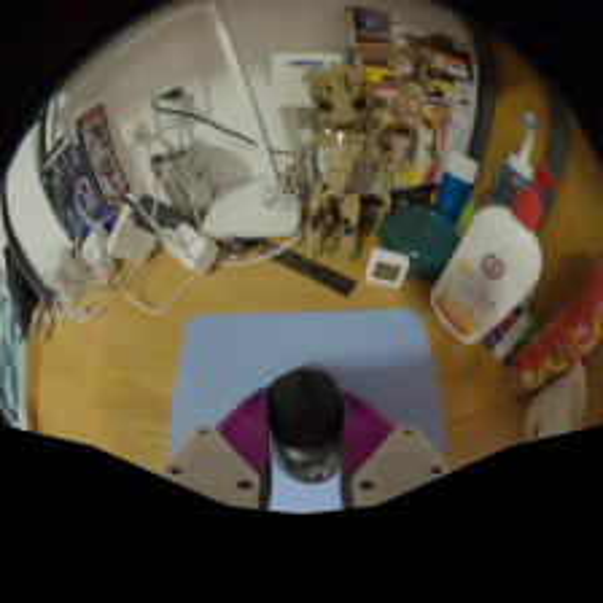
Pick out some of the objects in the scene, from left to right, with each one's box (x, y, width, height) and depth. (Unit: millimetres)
1. white power adapter: [108, 205, 51, 59], 263 mm
2. white charging cable: [129, 145, 62, 113], 283 mm
3. white power adapter: [162, 223, 56, 52], 264 mm
4. blue mouse pad: [170, 310, 274, 201], 219 mm
5. black ruler: [256, 240, 99, 56], 293 mm
6. small white digital clock: [366, 248, 43, 40], 248 mm
7. green round container: [380, 205, 80, 75], 269 mm
8. blue bottle with white cap: [433, 151, 46, 72], 234 mm

